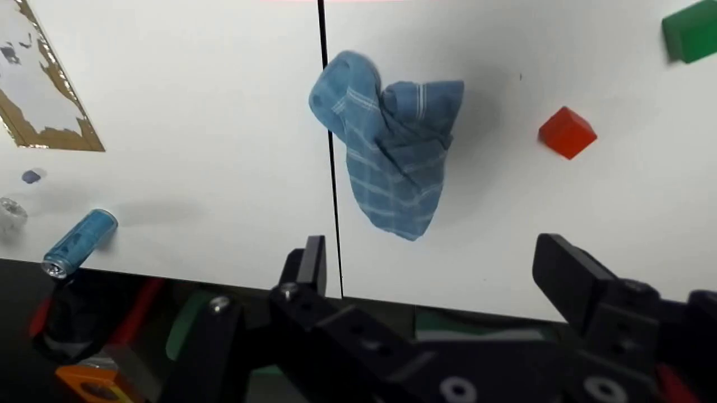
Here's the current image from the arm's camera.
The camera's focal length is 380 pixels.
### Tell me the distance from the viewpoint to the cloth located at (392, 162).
607 millimeters

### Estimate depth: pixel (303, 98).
640 millimeters

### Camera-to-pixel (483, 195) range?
707 millimeters

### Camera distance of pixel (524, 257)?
792 millimeters

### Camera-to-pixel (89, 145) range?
786 millimeters

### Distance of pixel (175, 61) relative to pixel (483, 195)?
583 millimeters

